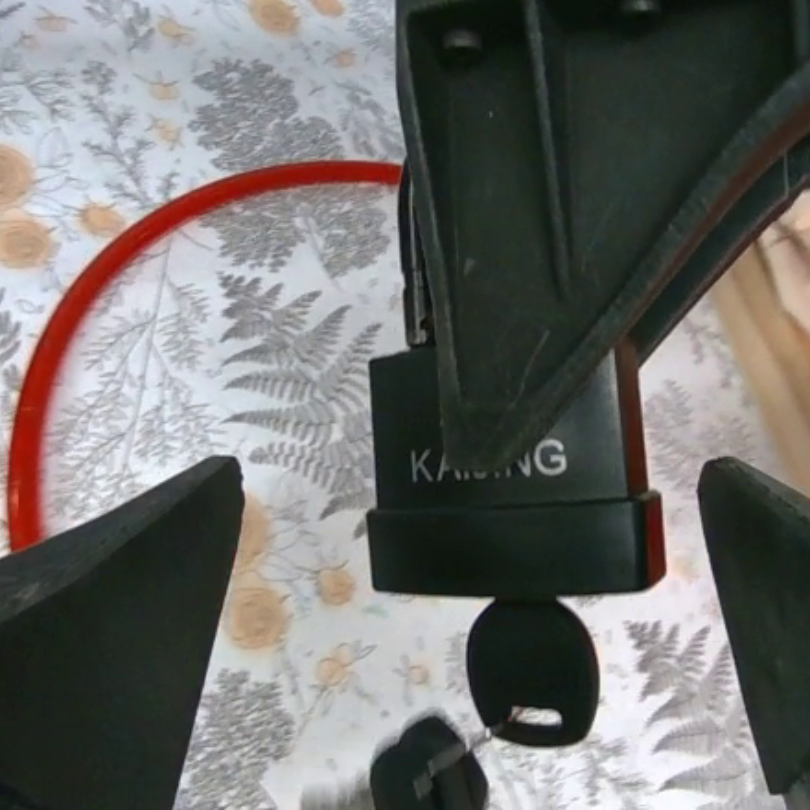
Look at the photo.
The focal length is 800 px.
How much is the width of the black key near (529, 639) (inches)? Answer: roughly 1.0 inches
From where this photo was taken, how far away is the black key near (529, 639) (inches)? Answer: roughly 5.9 inches
